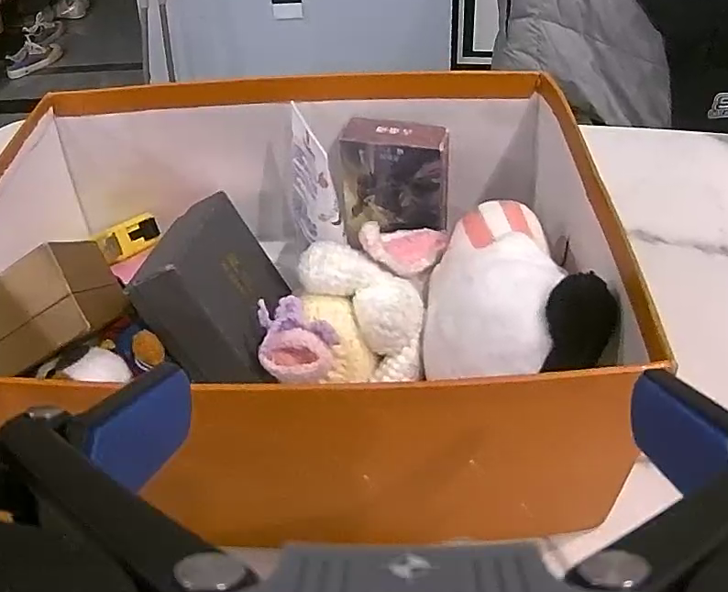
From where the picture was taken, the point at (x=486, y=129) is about 36.7 cm away.
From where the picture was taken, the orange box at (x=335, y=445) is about 22.4 cm away.
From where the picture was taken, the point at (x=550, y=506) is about 25.4 cm away.
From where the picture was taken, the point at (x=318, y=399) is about 20.9 cm away.
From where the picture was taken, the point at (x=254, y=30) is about 188.1 cm away.
